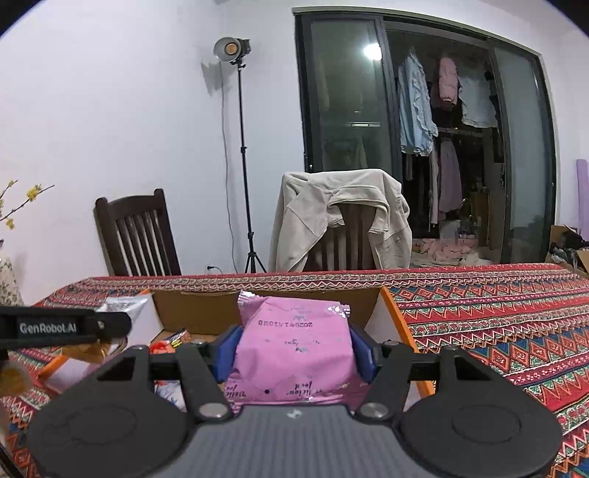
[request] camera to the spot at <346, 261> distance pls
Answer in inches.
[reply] 45.1 in
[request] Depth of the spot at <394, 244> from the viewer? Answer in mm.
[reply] 1060 mm
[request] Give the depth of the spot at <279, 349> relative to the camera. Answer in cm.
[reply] 11.7 cm
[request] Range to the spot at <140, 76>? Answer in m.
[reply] 0.811 m
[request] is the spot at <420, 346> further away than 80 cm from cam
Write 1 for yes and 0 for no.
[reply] 0
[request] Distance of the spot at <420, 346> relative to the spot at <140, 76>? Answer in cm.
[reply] 131.8 cm
